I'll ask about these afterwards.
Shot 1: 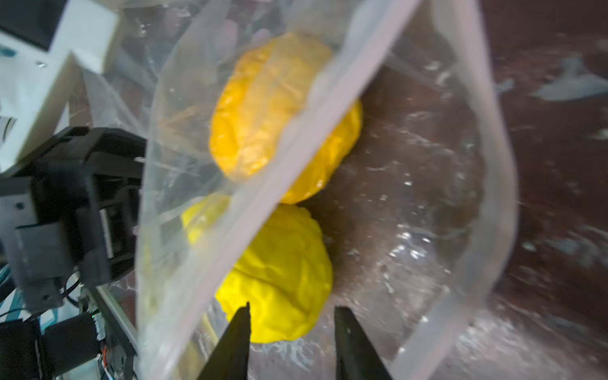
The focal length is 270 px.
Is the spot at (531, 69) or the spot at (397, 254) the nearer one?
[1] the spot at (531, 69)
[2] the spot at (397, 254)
1
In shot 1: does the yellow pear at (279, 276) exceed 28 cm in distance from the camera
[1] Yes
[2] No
2
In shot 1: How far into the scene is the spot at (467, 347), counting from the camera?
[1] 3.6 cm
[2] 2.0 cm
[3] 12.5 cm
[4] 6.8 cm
3
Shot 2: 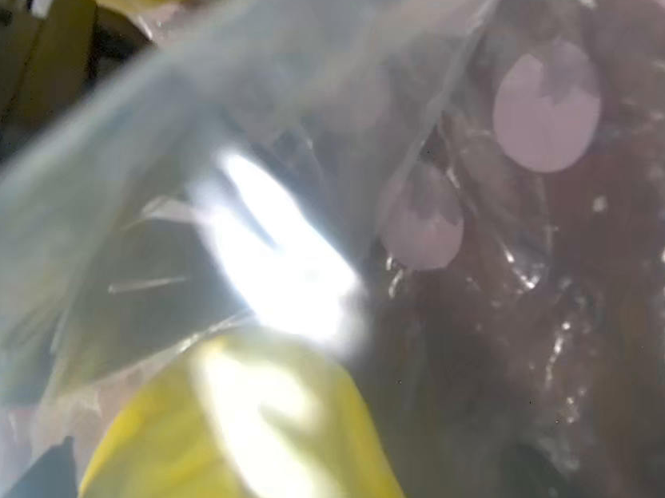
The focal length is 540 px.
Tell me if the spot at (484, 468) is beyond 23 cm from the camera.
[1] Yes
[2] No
2
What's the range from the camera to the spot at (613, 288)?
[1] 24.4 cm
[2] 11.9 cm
2
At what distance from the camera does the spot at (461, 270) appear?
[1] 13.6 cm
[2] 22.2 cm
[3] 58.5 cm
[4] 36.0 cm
1
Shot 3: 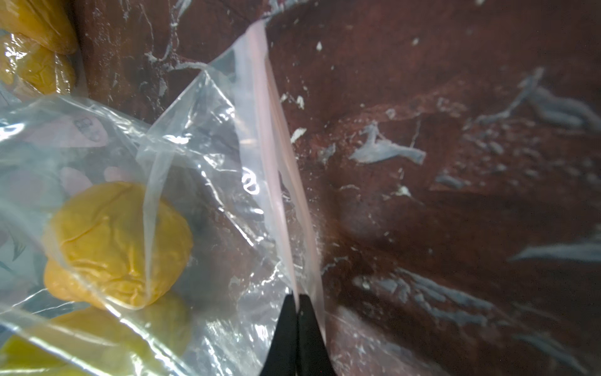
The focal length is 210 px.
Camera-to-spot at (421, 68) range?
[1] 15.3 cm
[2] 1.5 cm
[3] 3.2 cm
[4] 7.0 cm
4
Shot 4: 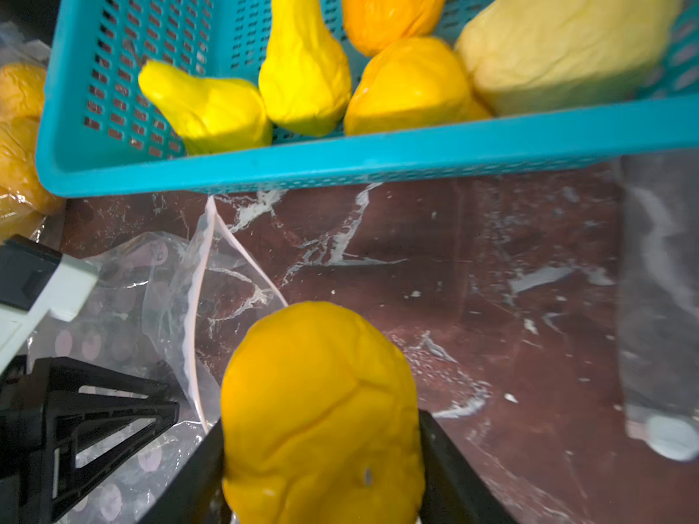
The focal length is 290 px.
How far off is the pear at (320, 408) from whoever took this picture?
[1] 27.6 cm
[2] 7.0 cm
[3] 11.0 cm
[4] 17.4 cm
2
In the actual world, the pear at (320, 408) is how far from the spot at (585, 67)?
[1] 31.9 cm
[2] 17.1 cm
2
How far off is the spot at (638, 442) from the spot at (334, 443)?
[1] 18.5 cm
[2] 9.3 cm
1
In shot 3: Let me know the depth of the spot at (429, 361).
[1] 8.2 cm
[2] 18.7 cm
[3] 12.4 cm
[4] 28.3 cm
1
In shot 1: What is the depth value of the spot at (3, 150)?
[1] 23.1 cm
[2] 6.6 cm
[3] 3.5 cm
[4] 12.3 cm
4
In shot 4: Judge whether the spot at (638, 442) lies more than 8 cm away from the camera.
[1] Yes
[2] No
1
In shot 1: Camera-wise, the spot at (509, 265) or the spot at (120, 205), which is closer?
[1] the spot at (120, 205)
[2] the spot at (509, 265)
2
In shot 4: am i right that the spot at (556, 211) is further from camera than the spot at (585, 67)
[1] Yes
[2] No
1
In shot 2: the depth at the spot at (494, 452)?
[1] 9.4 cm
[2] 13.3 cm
2
